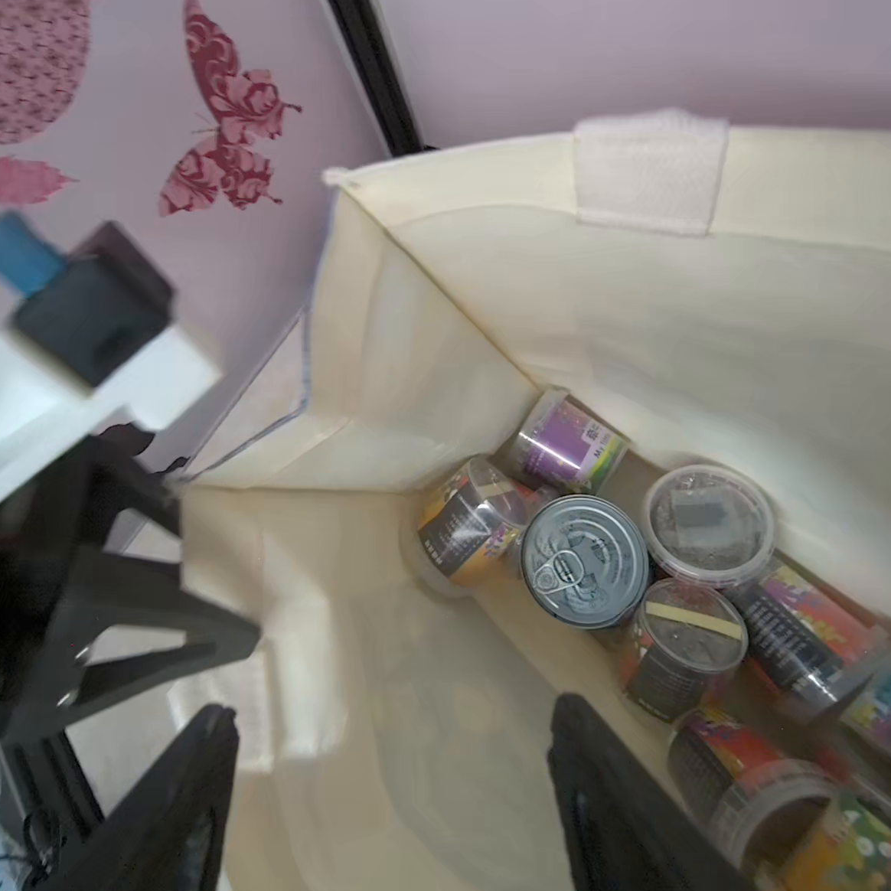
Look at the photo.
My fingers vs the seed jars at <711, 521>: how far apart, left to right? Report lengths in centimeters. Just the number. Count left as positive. -18.9
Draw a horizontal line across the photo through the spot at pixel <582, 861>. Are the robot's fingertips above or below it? above
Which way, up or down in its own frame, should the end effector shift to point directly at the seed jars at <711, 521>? down
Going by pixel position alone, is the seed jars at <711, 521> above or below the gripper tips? above
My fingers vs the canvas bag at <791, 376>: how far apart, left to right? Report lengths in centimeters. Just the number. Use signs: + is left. -15.9
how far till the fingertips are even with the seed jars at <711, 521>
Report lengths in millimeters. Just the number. 198
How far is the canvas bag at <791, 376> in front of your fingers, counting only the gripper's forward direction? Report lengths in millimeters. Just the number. 136
